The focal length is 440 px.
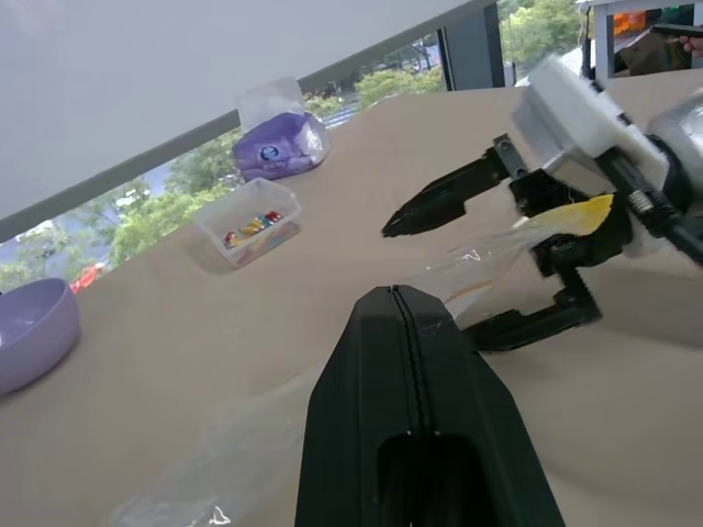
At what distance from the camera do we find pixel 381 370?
6.4 cm

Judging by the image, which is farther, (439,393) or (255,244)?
(255,244)

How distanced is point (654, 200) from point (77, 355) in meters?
0.436

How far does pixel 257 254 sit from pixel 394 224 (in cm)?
21.4

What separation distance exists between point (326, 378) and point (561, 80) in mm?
149

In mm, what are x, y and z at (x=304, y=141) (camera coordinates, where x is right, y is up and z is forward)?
(-60, 156, 548)

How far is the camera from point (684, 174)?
0.161m

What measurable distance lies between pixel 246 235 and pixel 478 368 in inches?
15.79

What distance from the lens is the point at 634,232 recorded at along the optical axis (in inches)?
6.76

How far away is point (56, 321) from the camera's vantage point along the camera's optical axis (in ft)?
1.193

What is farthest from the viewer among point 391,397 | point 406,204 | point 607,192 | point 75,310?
point 75,310

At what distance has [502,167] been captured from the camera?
21.7cm

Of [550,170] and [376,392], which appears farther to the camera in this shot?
[550,170]

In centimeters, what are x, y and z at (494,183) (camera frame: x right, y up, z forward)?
(7.4, 4.2, 22.5)

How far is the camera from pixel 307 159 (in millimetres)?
553

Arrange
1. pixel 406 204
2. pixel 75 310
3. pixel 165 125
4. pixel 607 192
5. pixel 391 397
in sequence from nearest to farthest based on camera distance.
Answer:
1. pixel 391 397
2. pixel 607 192
3. pixel 406 204
4. pixel 75 310
5. pixel 165 125

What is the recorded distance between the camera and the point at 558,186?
19.0cm

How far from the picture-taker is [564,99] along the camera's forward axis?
6.26 inches

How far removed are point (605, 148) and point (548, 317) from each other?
7.4 centimetres

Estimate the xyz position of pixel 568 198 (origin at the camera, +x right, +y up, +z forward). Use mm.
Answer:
(97, 30, 193)

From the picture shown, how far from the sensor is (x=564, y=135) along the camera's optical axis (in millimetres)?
161

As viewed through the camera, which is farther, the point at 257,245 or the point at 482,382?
the point at 257,245

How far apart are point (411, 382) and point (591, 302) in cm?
15.4
